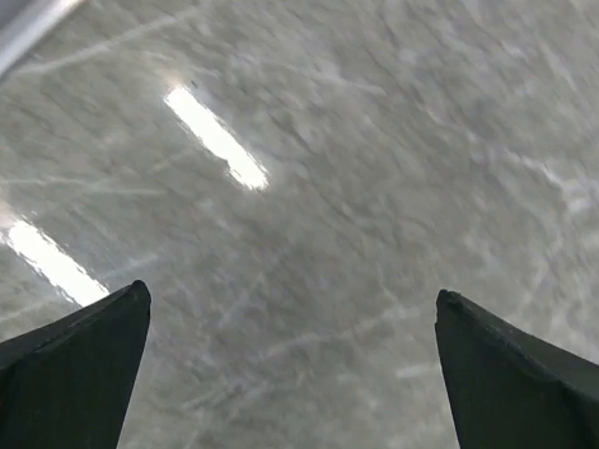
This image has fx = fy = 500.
1. How far is the spot at (90, 398) from me, looking through this camera?
[A] 109 millimetres [B] 224 millimetres [C] 460 millimetres [D] 53 millimetres
A
2. Compute the depth of the spot at (54, 196) in camera coordinates.
[A] 301 millimetres [B] 504 millimetres
A
3. Could you estimate how far the spot at (365, 307) is from the camera?
[A] 342 millimetres [B] 734 millimetres
A
4. depth of the spot at (385, 140)
[A] 190 millimetres [B] 333 millimetres [C] 62 millimetres [D] 109 millimetres
B
5. Can you tell if the spot at (345, 373) is more than 600 millimetres away from the camera?
[A] No [B] Yes
A
6. What's the range from the camera to the spot at (136, 205)?
[A] 155 millimetres [B] 219 millimetres [C] 310 millimetres
C
